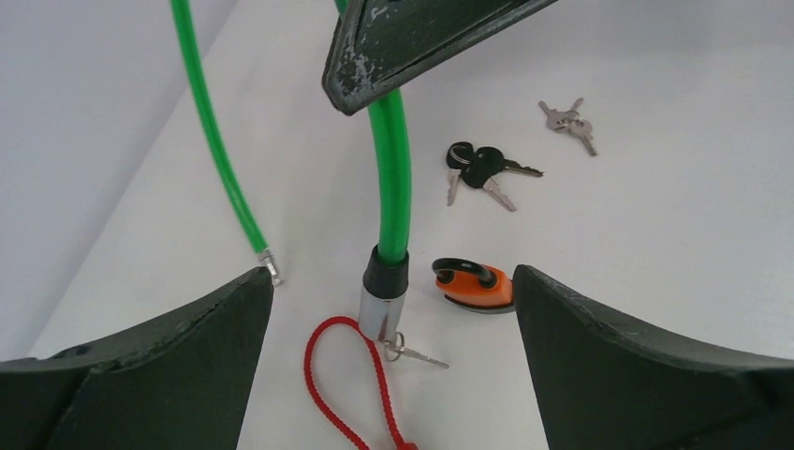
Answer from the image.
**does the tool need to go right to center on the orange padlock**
yep

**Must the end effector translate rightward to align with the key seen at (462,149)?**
yep

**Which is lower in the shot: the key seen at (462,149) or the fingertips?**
the fingertips

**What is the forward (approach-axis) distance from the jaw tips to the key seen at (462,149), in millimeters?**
169 mm

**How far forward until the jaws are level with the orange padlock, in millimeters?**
41 mm

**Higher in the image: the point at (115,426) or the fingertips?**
the fingertips

